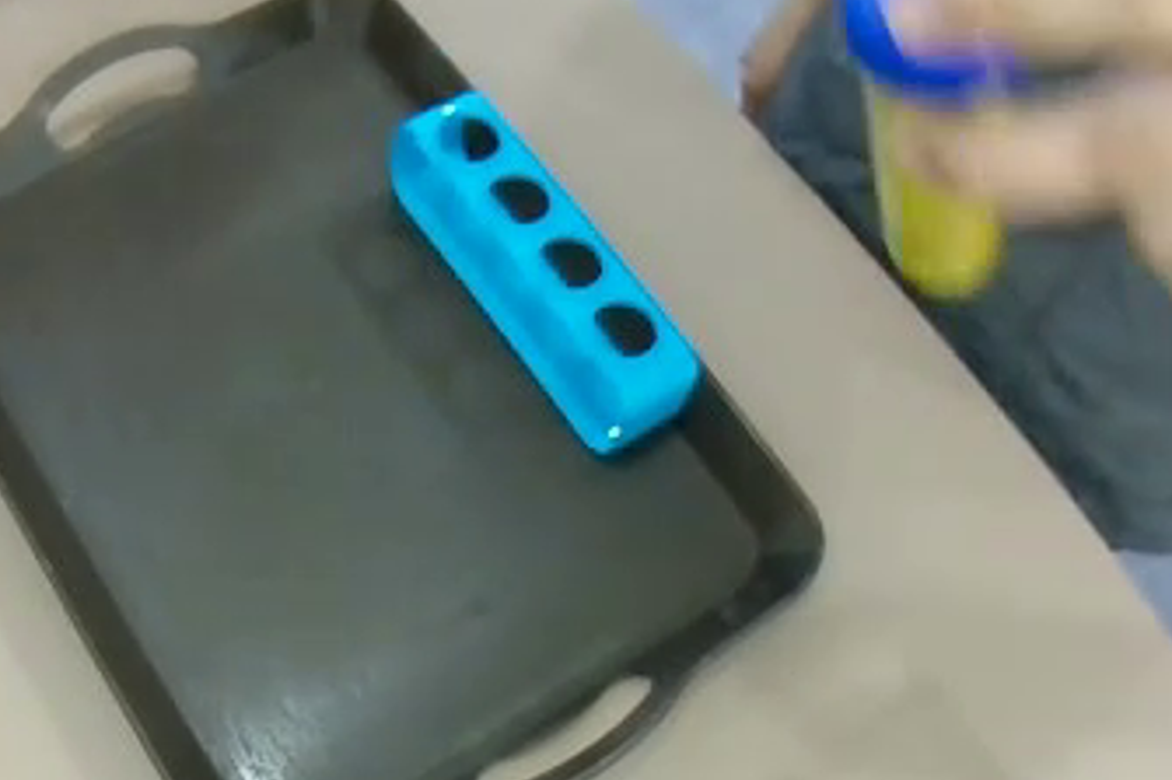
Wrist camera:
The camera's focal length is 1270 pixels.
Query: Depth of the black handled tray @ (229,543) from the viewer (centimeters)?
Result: 53.6 cm.
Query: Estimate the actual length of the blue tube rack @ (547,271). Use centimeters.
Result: 17.7 cm.
